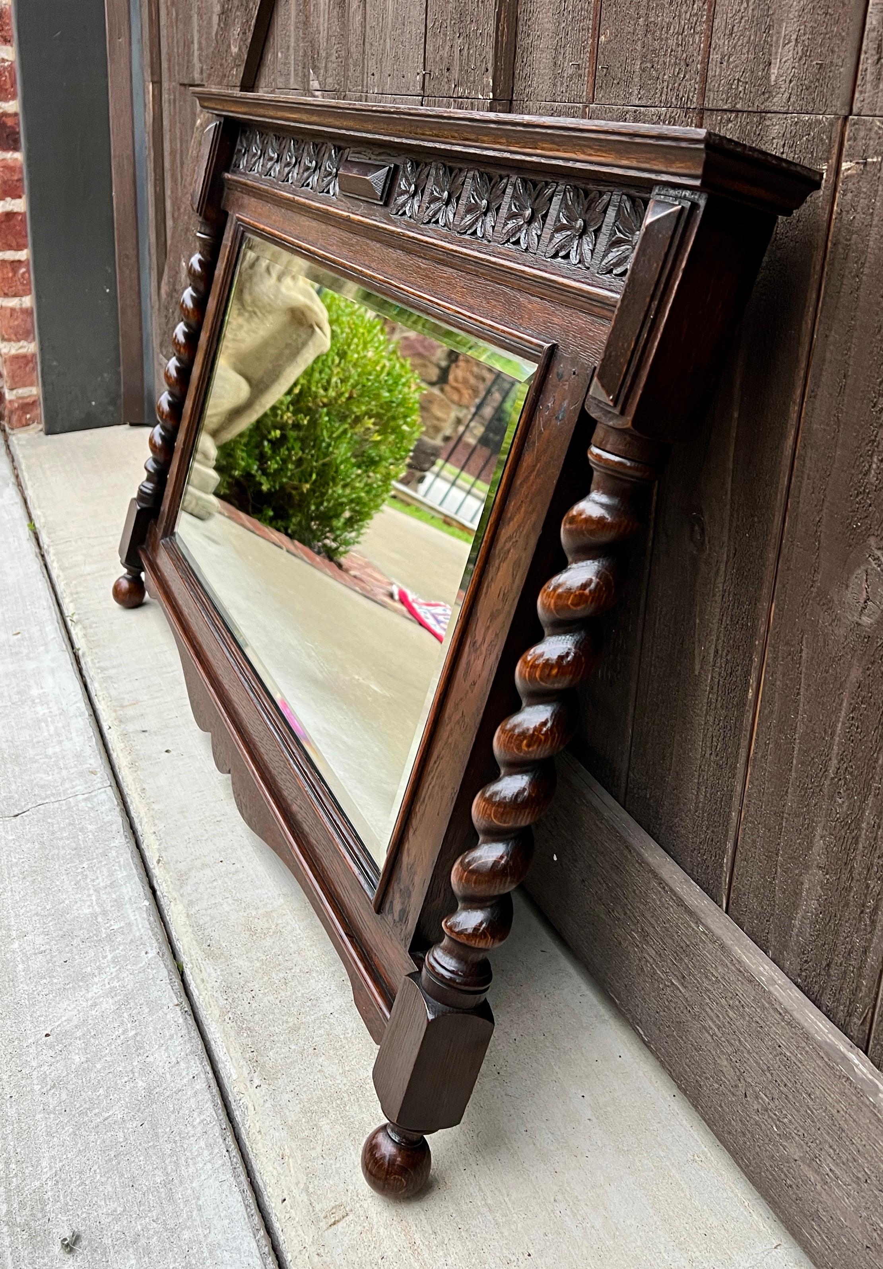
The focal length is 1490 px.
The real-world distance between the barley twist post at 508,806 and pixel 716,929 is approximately 197 mm.
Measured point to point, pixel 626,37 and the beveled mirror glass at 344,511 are 525 mm apart.
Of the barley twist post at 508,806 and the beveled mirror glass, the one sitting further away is the beveled mirror glass.
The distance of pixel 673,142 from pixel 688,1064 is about 656 mm.
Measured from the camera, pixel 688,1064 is 1105 mm away.
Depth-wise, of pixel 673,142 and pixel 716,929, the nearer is pixel 673,142.
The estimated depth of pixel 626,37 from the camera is 998 mm.
